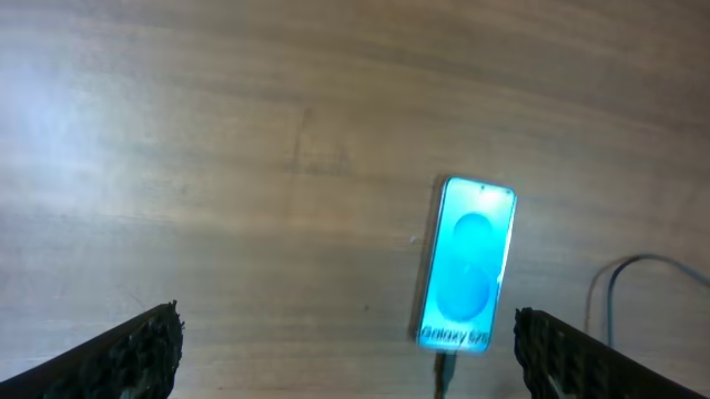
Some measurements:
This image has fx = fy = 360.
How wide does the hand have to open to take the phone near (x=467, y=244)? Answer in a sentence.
It's about 7.4 cm across.
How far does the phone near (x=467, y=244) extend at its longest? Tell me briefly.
Roughly 14.8 cm.
